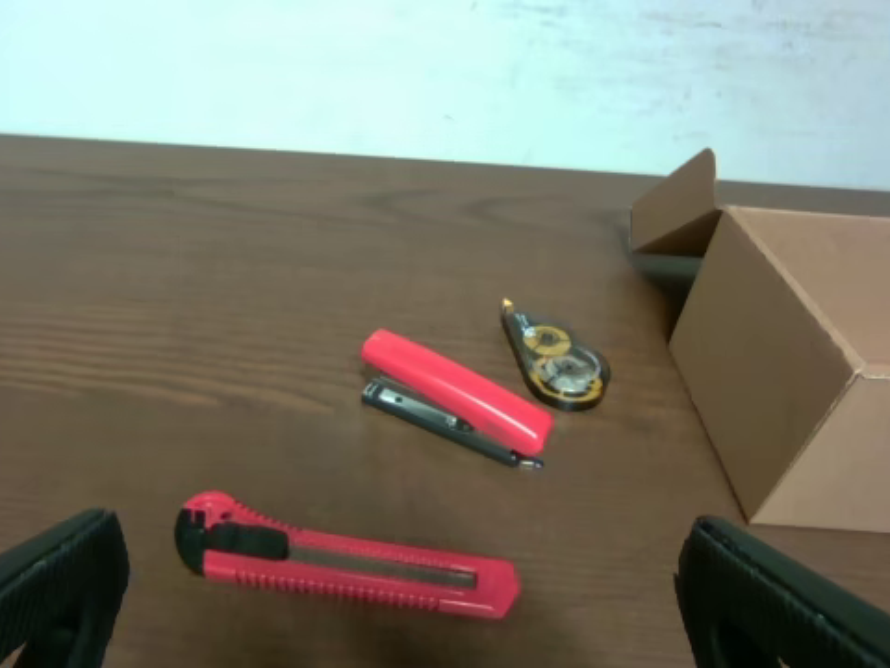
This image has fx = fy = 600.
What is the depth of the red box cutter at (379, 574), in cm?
24.7
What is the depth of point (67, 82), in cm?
56.2
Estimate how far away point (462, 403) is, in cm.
29.3
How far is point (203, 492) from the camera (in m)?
0.272
